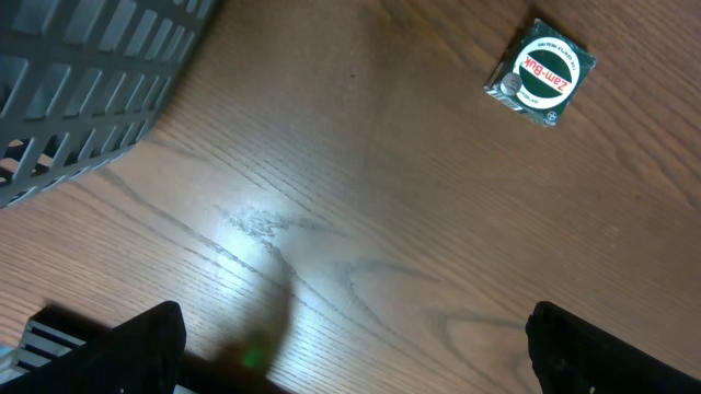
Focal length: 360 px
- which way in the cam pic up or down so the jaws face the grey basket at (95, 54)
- Up
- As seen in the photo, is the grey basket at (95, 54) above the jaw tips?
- Yes
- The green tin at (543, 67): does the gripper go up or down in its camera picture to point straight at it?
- Up
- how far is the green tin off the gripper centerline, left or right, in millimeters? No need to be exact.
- 155 mm to the right
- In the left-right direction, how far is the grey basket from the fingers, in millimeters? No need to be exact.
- 116 mm to the left
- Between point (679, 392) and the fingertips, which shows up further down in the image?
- Point (679, 392)
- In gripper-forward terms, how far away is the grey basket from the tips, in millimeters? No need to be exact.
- 101 mm
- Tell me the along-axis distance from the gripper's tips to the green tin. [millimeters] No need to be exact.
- 233 mm
